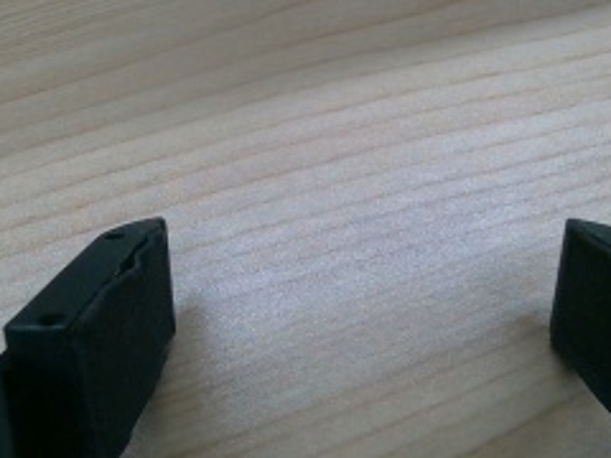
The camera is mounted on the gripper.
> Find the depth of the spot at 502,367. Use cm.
I'd estimate 10.2 cm.
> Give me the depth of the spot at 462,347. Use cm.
About 10.4 cm from the camera.
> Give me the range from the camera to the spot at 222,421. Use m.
0.098 m.
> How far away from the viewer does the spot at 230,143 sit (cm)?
Close to 12.7 cm.
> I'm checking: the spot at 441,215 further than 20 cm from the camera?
No
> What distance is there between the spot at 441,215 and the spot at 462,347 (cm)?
It's about 2.9 cm.
